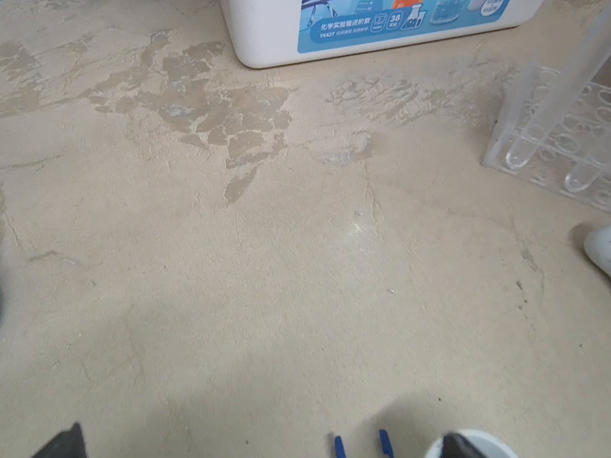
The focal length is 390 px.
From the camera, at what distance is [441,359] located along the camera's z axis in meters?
0.220

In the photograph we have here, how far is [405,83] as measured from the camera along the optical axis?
33.8 centimetres

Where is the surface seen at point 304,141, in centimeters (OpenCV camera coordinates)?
(-0.3, -6.2, 29.6)

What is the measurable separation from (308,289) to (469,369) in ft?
0.309

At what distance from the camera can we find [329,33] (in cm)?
31.8

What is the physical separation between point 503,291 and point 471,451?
17.8cm

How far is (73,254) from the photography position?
0.232 metres

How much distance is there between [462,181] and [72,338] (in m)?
0.268

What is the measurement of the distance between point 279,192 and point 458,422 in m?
0.163

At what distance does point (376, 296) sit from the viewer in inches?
9.30

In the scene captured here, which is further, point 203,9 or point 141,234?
point 203,9

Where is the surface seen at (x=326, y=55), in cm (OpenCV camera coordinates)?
(1.5, -13.7, 33.5)

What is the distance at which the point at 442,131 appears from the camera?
1.023 feet

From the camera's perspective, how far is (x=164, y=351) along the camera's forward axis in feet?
0.680

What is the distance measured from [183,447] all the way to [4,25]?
40.4 cm

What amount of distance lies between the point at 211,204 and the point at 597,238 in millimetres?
235

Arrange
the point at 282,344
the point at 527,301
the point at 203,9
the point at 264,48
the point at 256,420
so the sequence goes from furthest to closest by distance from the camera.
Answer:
the point at 203,9 > the point at 264,48 > the point at 527,301 > the point at 282,344 > the point at 256,420

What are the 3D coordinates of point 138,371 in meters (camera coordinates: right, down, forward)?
(-0.091, 0.072, 0.201)

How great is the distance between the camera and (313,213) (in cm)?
26.3

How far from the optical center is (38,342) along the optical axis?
203mm

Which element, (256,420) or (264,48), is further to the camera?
(264,48)

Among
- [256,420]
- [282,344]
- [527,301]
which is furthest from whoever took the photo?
[527,301]

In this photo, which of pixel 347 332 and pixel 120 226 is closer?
pixel 347 332
